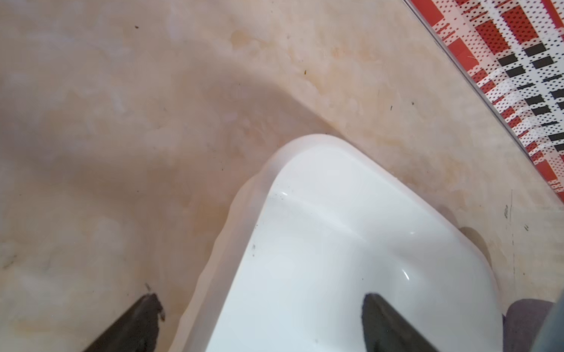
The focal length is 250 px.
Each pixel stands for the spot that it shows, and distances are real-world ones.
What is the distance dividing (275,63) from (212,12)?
6.5 centimetres

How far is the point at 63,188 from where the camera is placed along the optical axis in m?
0.130

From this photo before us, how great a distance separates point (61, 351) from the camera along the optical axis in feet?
0.406

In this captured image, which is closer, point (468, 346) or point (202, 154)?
point (202, 154)

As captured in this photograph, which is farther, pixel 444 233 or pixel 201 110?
pixel 444 233

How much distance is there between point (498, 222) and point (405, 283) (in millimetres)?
268

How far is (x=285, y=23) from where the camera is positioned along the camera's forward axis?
0.779 ft

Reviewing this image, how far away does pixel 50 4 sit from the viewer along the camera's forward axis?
0.134 meters

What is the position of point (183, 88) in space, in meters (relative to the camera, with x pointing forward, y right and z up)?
(0.175, -0.072, 0.060)

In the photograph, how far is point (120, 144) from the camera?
0.487 feet

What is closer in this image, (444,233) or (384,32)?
(444,233)

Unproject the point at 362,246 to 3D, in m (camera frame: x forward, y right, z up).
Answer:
(0.246, 0.073, -0.060)

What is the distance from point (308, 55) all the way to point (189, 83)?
0.126 meters

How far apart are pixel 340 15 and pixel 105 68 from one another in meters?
0.247

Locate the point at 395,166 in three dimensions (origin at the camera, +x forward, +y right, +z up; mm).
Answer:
(303, 127, 11)

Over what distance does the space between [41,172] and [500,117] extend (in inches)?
28.25

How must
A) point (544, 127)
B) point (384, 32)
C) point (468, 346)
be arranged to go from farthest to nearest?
point (544, 127)
point (384, 32)
point (468, 346)

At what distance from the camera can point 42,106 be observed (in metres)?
0.128

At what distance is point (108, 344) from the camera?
67mm

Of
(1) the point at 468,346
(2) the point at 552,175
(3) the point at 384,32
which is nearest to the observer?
(1) the point at 468,346

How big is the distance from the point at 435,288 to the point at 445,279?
0.013m

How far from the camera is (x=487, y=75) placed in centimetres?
50.1

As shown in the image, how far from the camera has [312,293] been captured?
0.686 feet
